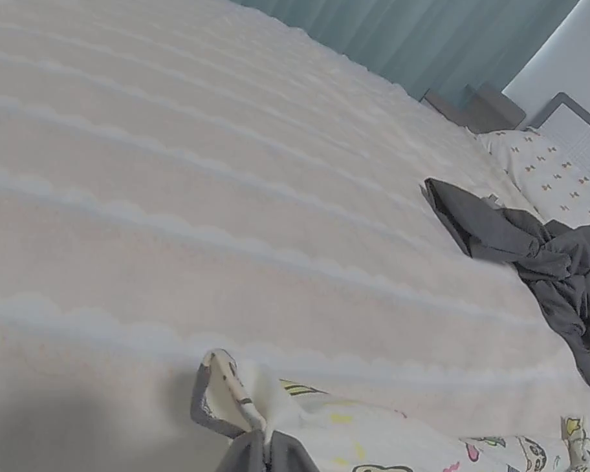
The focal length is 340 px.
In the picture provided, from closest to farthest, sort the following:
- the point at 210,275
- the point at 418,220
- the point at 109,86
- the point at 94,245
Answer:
the point at 94,245 < the point at 210,275 < the point at 109,86 < the point at 418,220

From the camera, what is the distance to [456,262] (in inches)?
14.91

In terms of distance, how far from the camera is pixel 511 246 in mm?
428

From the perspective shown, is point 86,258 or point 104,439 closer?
point 104,439

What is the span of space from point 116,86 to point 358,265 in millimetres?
266

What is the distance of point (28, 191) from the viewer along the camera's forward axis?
0.511ft

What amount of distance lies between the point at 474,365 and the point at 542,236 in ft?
1.132

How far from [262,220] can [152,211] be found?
0.264 ft

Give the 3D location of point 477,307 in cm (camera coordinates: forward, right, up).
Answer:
(33.7, 19.8, -7.4)

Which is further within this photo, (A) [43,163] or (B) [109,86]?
(B) [109,86]

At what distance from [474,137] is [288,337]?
1.448 metres

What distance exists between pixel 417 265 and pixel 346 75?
0.636 meters

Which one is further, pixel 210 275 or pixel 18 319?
pixel 210 275

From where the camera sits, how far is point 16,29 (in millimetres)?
260

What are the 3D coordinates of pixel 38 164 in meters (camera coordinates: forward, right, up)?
(0.171, -0.156, 0.047)

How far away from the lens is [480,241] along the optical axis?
40.3cm

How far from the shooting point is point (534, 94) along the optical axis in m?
1.474

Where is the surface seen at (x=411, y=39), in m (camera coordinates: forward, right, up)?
(1.355, 0.527, 0.876)

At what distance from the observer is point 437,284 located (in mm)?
320

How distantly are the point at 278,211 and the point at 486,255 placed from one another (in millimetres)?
309

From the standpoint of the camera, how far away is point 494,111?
60.69 inches

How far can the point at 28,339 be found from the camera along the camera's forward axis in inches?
4.37

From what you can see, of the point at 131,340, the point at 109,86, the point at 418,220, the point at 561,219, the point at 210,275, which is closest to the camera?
the point at 131,340
